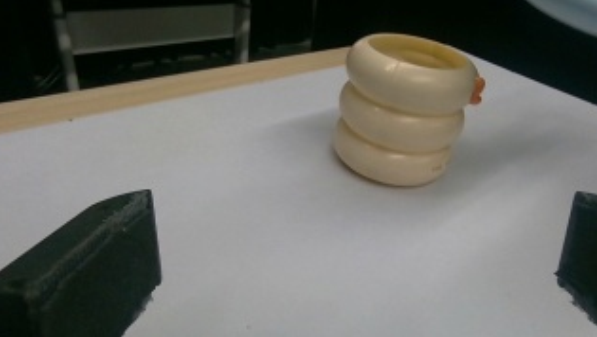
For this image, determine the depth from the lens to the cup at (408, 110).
292 millimeters

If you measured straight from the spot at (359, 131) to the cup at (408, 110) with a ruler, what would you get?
43 millimeters

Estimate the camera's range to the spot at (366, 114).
307 millimeters

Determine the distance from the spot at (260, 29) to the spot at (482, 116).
2064 millimeters

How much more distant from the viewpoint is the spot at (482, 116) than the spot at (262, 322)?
268 millimeters

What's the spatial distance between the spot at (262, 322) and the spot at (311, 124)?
232 millimeters

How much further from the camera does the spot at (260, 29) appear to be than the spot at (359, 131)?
2048 millimeters

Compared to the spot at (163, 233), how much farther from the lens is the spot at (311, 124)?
148 millimeters

